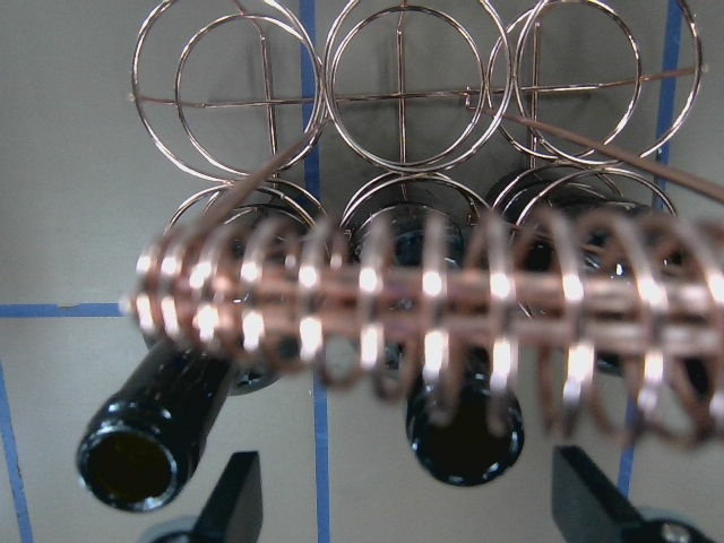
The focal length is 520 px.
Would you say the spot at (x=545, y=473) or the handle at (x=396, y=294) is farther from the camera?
the spot at (x=545, y=473)

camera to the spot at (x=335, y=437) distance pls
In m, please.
0.403 metres

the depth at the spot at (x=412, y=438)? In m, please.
0.125 metres

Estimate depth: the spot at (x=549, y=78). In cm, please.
34.2 centimetres

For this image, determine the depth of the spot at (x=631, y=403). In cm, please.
39.3 centimetres

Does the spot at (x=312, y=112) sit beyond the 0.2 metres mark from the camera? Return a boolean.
true

